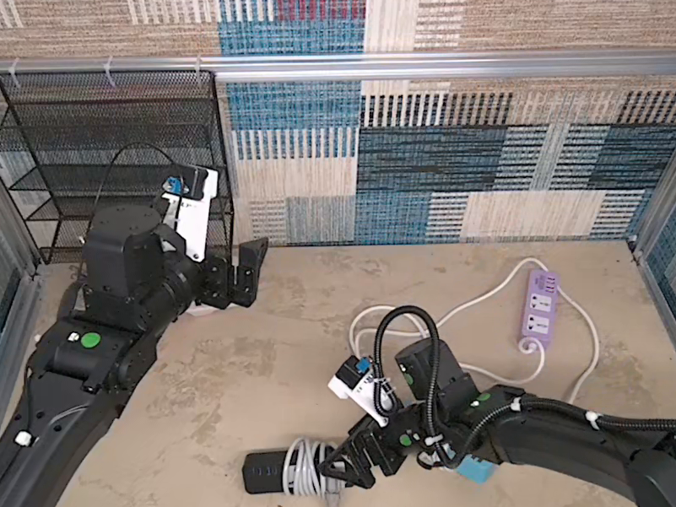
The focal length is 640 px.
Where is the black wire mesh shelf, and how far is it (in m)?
(73, 150), 1.102 m
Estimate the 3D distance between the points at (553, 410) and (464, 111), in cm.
60.3
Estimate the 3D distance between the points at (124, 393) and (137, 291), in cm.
8.8
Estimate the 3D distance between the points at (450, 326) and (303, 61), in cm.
49.7
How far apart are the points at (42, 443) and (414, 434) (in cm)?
45.1
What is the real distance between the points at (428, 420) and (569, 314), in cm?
53.6
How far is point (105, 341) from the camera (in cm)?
52.6
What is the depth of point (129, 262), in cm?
53.2
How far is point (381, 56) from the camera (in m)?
0.967
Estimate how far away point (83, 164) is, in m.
1.099
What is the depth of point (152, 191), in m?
1.160
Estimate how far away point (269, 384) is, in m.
1.046
